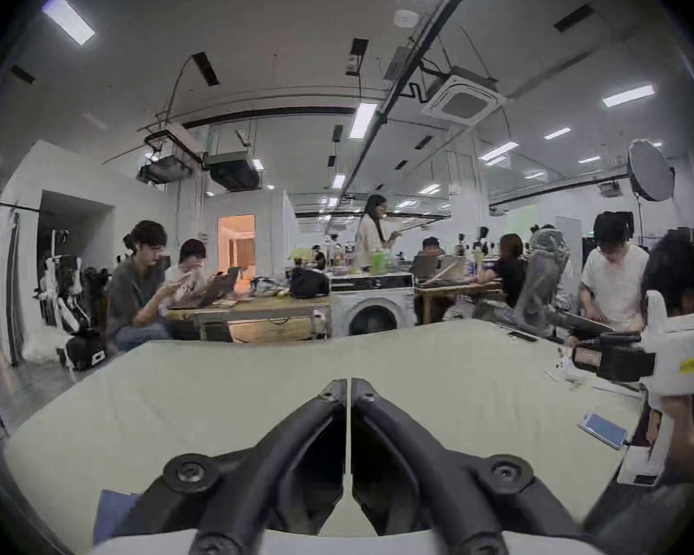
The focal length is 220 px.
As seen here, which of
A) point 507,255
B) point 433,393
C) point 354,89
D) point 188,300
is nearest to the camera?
point 433,393

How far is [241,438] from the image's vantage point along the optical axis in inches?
15.10

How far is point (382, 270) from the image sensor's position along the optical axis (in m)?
1.493

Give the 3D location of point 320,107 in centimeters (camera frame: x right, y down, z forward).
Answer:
(-46.1, -304.5, 326.1)

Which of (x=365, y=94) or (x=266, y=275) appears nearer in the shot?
(x=365, y=94)

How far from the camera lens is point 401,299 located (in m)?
1.512

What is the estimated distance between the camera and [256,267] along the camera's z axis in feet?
19.841

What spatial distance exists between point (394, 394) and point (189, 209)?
21.387ft

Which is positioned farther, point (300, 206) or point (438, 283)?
point (300, 206)

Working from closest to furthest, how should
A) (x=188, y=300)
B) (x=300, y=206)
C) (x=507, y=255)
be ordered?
(x=188, y=300) → (x=507, y=255) → (x=300, y=206)

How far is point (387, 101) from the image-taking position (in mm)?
3217

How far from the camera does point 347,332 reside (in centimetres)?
147.9

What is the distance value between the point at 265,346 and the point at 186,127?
4.597 meters

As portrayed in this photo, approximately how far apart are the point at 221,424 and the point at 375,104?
4.051 metres

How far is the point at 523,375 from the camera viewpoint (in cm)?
54.5

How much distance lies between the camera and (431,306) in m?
1.599

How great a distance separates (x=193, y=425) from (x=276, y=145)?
8.188m

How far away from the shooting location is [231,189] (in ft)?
18.079

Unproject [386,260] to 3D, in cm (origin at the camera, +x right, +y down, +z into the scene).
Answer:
(26.3, -11.3, 149.1)

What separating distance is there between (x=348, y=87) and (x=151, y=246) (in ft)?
14.220

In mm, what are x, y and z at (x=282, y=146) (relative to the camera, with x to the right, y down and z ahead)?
(-2236, -4573, 6746)

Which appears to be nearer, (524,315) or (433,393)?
(433,393)

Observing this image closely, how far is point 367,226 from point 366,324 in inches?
37.51
